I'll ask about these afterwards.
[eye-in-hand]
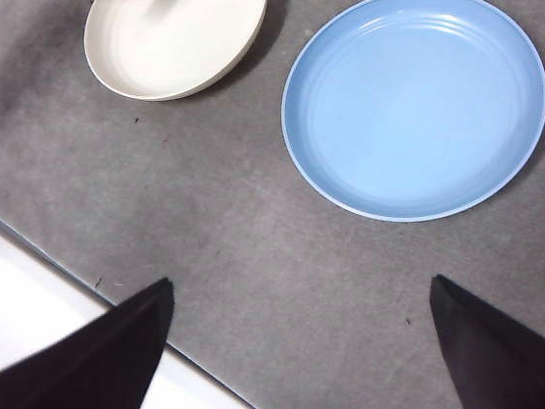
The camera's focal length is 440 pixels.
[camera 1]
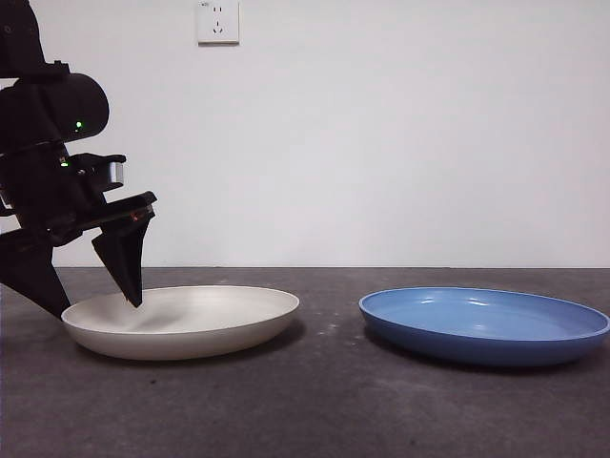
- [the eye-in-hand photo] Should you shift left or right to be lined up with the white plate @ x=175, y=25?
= left
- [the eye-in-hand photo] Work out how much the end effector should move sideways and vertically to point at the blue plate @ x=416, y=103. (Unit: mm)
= right 94, then up 3
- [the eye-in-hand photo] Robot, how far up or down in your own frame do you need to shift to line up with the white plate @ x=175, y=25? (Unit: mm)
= up 60
